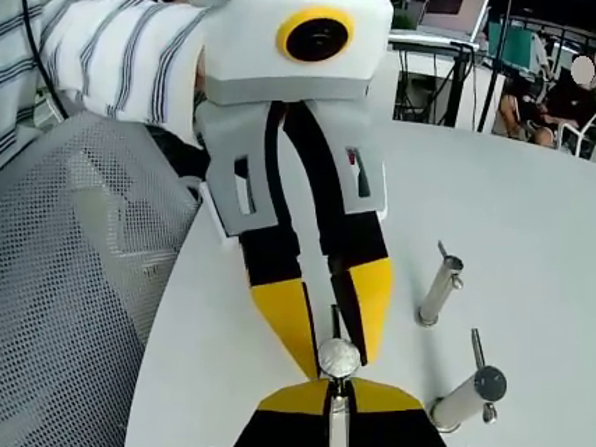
The clamped pin at (341, 358) lies at roughly 11.8 centimetres from the camera.
The vector from the point at (115, 298) to the clamped pin at (341, 358) has a length of 20.5 centimetres.
Measured in 3D, the distance from the point at (229, 42) to the point at (90, 164) is 21.0 centimetres.
Relative to the camera, the point at (445, 320) sits at a depth of 19.8 centimetres.
With the point at (229, 42) set to zero depth, the point at (115, 185) sits at 15.2 centimetres.
In camera coordinates, the point at (90, 164) has a depth of 21.8 centimetres.
Measured from the camera, the point at (115, 298) is 21.7 centimetres away.
